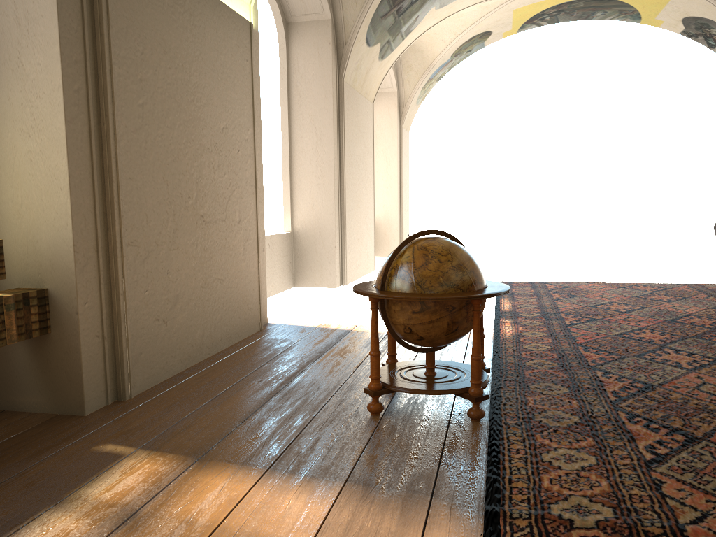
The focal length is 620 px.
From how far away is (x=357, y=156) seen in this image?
13894 millimetres

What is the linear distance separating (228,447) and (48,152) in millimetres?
2648

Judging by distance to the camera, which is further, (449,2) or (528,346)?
(449,2)

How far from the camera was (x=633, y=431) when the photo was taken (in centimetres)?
440

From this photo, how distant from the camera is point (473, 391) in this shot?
4.68m

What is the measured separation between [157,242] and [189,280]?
2.34ft

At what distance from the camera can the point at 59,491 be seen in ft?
12.0

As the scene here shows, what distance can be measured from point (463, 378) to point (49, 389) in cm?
335

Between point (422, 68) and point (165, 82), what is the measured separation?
47.6ft

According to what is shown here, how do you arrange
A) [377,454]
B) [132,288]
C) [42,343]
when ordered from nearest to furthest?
[377,454] → [42,343] → [132,288]

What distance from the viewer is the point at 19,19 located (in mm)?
4681

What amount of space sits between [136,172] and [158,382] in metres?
1.96

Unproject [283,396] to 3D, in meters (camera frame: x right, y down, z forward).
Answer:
(-0.65, 1.01, 5.40)

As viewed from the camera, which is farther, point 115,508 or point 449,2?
point 449,2

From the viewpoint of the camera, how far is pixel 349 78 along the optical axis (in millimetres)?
12915

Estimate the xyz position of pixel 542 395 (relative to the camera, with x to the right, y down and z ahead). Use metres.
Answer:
(1.57, 0.97, 5.26)

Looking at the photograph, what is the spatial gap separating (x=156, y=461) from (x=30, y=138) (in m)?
2.68

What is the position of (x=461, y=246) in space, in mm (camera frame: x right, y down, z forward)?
(832, -276, 4970)

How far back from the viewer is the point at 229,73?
7.31 m

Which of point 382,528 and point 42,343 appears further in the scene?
point 42,343

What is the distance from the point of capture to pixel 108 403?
5243 mm

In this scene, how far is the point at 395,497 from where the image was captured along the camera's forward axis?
3505mm

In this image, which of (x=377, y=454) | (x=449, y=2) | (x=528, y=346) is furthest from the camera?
(x=449, y=2)
